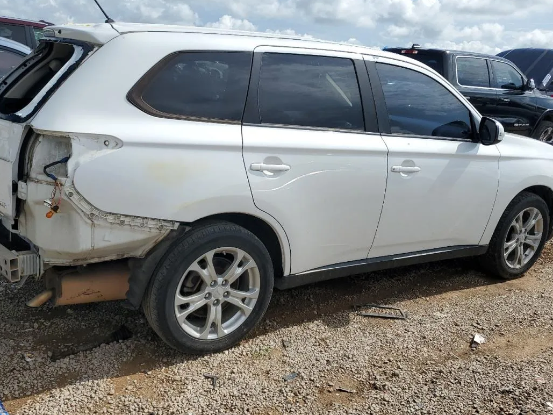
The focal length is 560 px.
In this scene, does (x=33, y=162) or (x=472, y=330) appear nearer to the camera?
(x=33, y=162)

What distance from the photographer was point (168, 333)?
10.5 feet

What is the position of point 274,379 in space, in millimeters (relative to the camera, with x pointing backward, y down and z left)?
(-3268, 1015, 13)

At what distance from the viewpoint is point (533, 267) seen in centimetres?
545

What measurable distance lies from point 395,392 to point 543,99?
33.1ft

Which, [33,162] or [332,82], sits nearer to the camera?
[33,162]

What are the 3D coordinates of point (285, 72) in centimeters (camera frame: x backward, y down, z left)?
(-351, -85, -5)

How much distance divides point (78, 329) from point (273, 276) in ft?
4.37

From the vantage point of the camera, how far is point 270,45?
11.4 feet

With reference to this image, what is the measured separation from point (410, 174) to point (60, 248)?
2363mm

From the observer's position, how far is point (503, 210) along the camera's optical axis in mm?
4685

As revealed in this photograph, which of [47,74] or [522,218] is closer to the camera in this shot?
[47,74]

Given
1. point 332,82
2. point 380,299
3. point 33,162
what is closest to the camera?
point 33,162

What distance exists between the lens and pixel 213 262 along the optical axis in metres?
3.33

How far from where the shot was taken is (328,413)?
9.85 ft

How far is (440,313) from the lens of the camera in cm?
429

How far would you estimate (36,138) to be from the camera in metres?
2.81

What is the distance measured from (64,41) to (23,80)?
0.39 meters

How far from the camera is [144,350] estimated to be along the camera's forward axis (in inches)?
136

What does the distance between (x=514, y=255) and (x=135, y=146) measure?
364 cm

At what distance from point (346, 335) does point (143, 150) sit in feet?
6.28

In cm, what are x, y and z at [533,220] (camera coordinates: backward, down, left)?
(-498, 11, -228)

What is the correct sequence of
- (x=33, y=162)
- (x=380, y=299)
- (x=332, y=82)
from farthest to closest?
(x=380, y=299), (x=332, y=82), (x=33, y=162)
